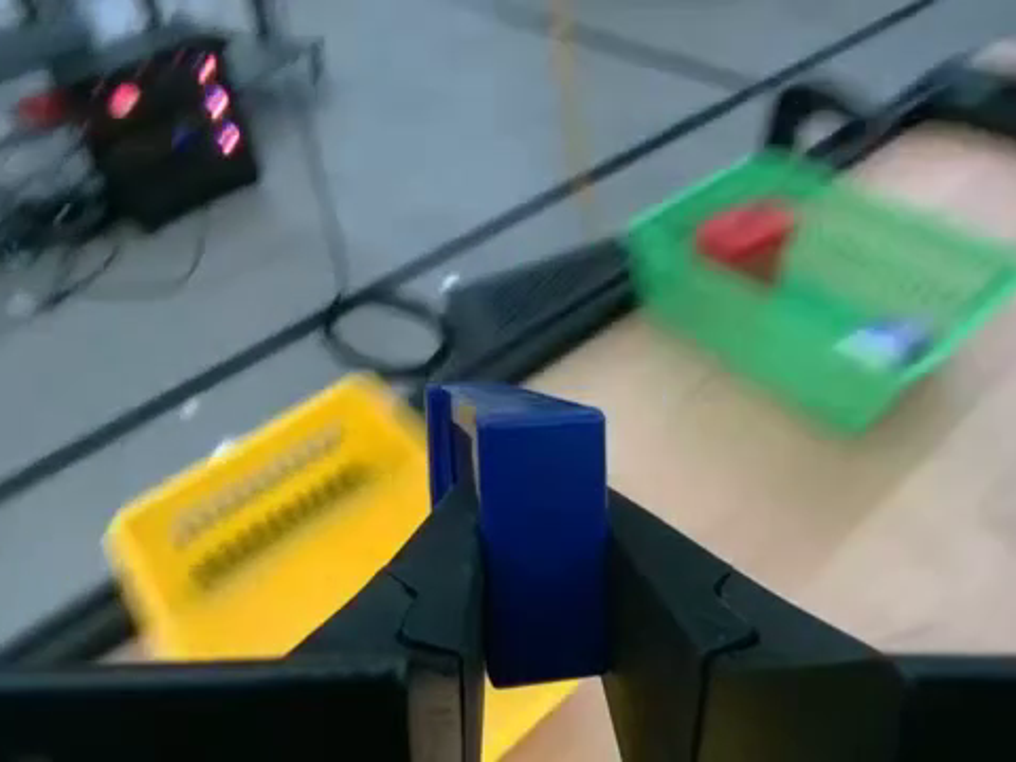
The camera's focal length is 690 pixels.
To fit around the green basket located at column 885, row 265, the fingers should spread 5.9 inches.
In this photo, of the blue block located at column 517, row 441 and the green basket located at column 885, row 265, the more distant one is the green basket.
The direct distance between the red block located at column 744, row 233 and the green basket located at column 885, row 265 works out to 3.4 inches.
